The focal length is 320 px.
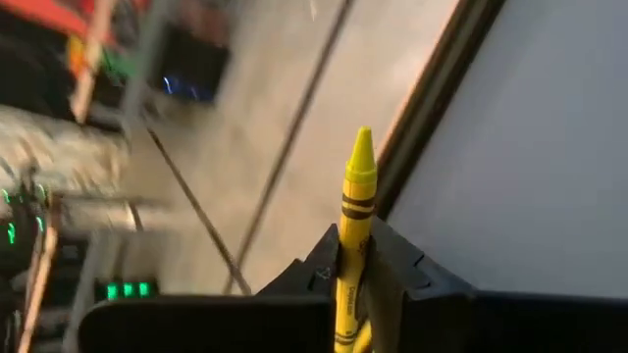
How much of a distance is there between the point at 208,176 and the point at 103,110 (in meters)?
1.286

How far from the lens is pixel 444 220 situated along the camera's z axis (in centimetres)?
20.7

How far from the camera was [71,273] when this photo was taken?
8.507ft

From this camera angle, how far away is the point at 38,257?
7.893 ft

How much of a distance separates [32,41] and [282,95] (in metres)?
2.201

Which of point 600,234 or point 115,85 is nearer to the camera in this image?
point 600,234

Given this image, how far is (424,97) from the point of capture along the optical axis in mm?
213

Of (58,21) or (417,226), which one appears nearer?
(417,226)

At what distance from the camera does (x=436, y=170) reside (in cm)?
21.6

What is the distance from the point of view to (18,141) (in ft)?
10.003

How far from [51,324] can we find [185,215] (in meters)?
1.441

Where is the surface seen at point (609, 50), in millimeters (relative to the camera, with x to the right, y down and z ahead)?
(147, -65, 158)

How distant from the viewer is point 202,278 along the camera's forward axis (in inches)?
89.56

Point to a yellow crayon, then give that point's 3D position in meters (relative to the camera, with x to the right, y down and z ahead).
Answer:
(355, 191), at (0.010, 0.003, 0.080)

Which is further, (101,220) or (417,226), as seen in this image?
(101,220)

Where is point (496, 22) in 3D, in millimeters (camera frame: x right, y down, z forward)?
(113, -100, 199)

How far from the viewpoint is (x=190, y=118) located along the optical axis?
117.42 inches

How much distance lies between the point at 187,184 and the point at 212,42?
121.0 centimetres
